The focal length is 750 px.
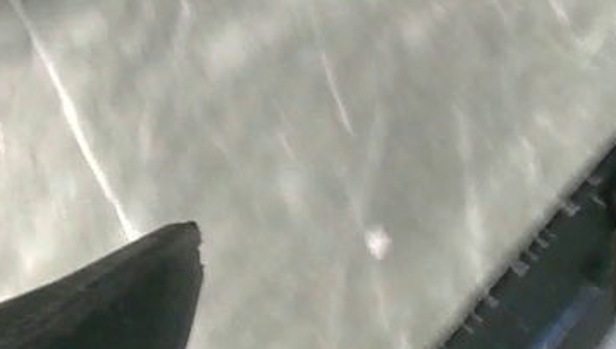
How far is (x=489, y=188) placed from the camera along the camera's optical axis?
306 mm

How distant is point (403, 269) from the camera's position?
0.298m

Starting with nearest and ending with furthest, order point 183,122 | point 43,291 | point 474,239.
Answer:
point 43,291
point 183,122
point 474,239

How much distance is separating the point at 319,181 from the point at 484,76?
0.078 metres

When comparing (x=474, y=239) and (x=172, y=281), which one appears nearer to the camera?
(x=172, y=281)

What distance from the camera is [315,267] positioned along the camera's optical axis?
27.2cm

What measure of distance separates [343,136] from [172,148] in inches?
2.35

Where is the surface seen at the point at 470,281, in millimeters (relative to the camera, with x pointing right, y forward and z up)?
(73, 325, -47)

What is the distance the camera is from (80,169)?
21.3cm

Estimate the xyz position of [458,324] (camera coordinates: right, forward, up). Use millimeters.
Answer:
(69, 333, -68)

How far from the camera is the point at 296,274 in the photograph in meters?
0.269

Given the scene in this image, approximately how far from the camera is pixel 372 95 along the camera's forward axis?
0.254 metres

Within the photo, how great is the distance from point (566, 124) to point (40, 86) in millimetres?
216

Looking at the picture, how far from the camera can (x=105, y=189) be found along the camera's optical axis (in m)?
0.219

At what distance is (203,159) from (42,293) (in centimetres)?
12.0

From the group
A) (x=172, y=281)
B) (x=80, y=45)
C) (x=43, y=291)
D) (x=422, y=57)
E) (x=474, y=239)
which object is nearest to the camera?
(x=43, y=291)

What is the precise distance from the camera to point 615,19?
1.002 ft

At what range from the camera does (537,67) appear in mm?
292

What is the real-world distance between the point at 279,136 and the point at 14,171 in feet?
0.250

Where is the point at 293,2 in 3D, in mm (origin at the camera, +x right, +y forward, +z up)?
(-4, 225, 51)

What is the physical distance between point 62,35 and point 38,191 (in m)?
0.043

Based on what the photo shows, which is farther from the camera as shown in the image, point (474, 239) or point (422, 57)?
point (474, 239)

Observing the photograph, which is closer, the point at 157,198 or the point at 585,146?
the point at 157,198
